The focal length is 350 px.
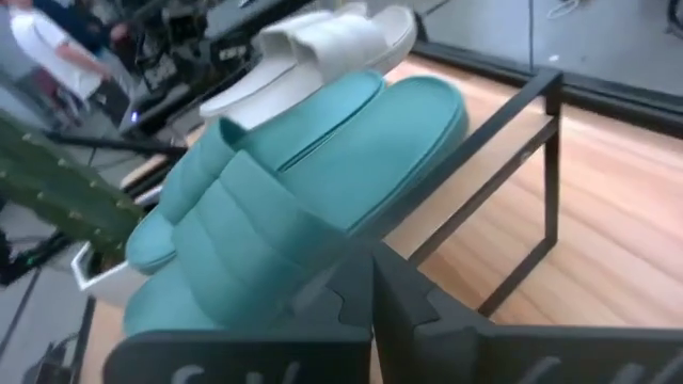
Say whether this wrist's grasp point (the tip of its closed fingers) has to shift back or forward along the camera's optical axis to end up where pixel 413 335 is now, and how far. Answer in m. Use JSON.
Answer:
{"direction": "back", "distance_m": 0.048}

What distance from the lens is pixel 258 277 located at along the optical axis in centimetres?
17.7

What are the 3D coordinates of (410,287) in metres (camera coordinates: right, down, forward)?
(0.015, 0.020, 0.073)

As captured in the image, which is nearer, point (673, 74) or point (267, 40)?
point (267, 40)

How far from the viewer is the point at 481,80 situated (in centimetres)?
53.3

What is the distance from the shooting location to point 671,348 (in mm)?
35

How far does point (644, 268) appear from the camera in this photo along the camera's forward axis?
271mm

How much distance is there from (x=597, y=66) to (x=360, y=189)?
2.117 metres

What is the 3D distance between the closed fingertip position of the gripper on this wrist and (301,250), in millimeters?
73

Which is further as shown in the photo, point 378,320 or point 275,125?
point 275,125

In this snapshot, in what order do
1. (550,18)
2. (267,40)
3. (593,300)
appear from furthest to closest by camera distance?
1. (550,18)
2. (267,40)
3. (593,300)

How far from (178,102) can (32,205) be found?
0.815 metres

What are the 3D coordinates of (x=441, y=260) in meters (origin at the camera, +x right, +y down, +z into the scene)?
(0.106, 0.069, 0.352)

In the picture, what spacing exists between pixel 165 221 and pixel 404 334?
0.268 metres

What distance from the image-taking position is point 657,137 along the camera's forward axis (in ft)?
1.117

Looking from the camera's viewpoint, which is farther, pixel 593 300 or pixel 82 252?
pixel 82 252

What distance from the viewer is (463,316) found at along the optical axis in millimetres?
61

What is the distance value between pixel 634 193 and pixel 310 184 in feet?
0.991

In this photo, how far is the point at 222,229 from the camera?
0.203m

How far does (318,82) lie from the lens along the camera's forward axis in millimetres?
349

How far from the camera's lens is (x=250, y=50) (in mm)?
624

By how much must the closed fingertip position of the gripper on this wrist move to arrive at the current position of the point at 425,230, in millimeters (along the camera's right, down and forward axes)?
(44, 5, 108)

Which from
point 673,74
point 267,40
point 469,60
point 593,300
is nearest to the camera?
point 593,300

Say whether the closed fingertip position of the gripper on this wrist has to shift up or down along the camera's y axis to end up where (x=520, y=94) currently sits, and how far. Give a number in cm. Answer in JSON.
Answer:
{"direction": "up", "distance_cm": 7.5}

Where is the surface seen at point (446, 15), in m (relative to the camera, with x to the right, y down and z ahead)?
(0.884, -1.455, 2.784)

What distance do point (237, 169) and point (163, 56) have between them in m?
0.445

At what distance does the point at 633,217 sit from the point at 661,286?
6.7 centimetres
